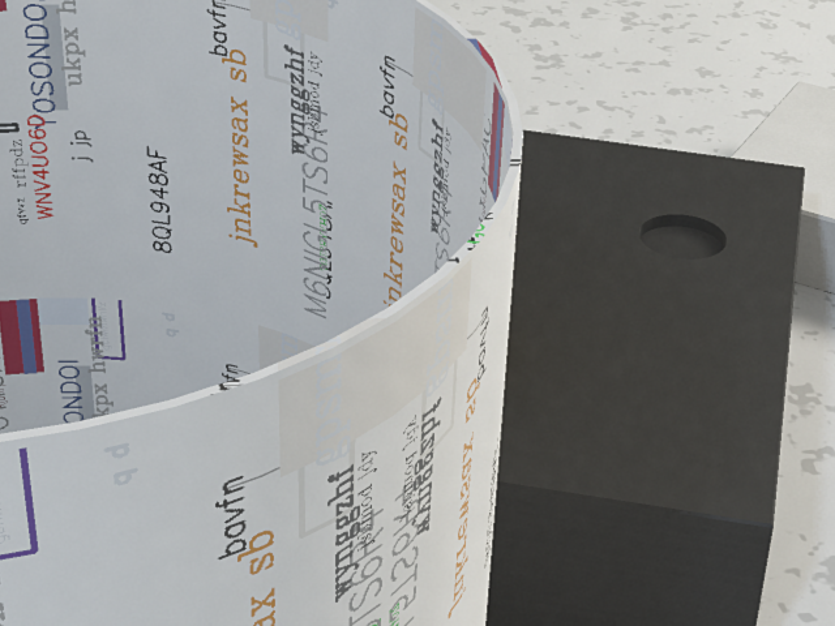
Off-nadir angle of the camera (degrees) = 57
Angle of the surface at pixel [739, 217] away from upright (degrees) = 90
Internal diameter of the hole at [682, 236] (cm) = 2.0
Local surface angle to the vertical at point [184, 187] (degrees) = 1
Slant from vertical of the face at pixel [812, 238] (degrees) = 0
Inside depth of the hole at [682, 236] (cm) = 0.3
